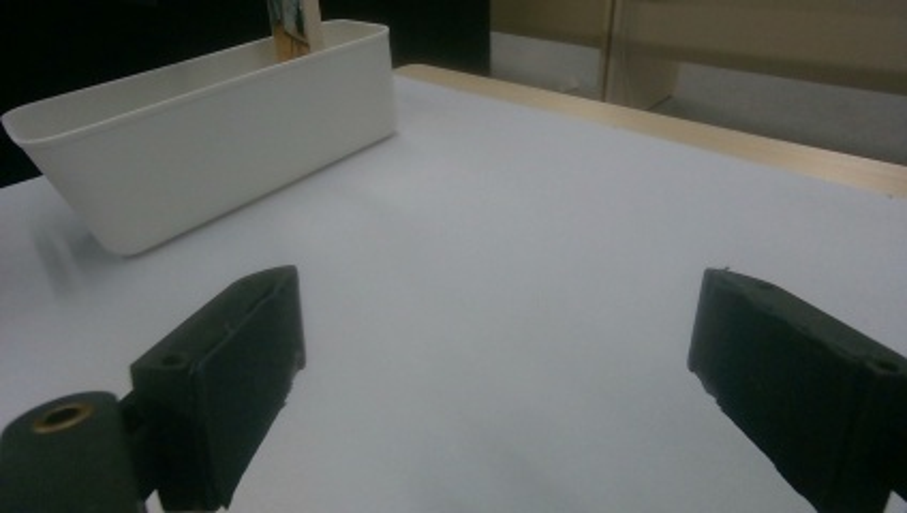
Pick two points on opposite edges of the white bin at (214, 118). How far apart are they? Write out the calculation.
Real span ~ 25.8 cm
Edges: (57, 189), (387, 48)
Span in pixels = sqrt((387 - 57)**2 + (189 - 48)**2) = 359 px
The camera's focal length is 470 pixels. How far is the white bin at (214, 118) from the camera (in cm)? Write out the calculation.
Distance from the camera = focal length * real span / span in pixels = 470 * 25.8 / 359 = 33.8 cm
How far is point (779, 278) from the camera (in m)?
0.256
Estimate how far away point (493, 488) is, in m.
0.183
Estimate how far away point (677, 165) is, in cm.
36.2
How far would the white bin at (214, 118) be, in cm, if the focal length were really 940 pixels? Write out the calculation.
Distance from the camera = focal length * real span / span in pixels = 940 * 25.8 / 359 = 67.6 cm
